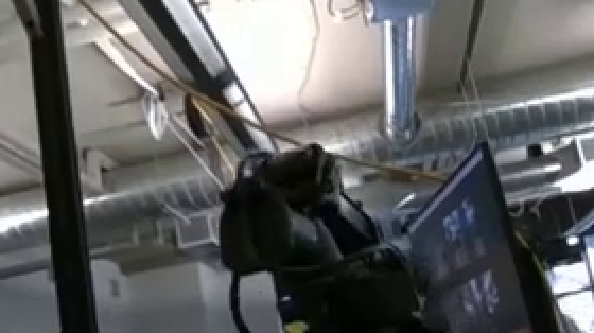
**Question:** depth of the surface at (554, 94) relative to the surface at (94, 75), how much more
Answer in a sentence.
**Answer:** That's about 0.72 metres.

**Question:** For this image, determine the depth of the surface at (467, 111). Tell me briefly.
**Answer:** Roughly 4.74 metres from the viewpoint.

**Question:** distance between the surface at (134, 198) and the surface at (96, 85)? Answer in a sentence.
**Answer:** It comes to 1.18 metres.

